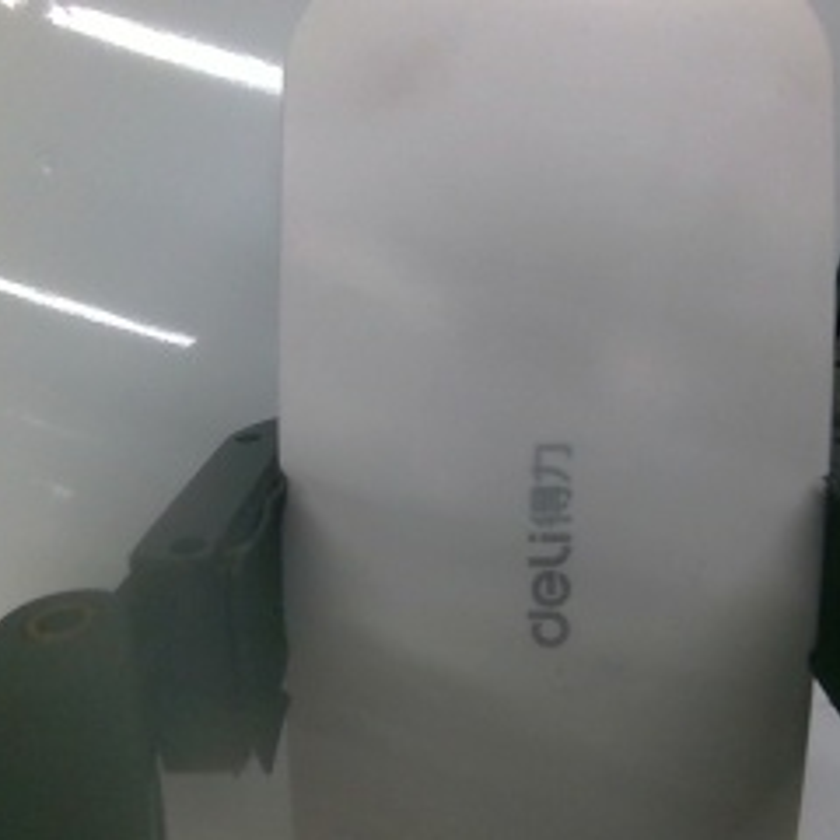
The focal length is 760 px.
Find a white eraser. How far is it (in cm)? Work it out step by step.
Location: (561, 421)
Endpoints: (281, 419), (827, 419)
Size in the image = 827 - 281 = 546 px
Physical size: about 6.1 cm
Distance from the camera = focal length * physical size / size in the image = 760 * 6.1 / 546 = 8.5 cm
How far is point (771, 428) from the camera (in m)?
0.085
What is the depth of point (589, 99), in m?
0.084
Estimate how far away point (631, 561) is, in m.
0.084
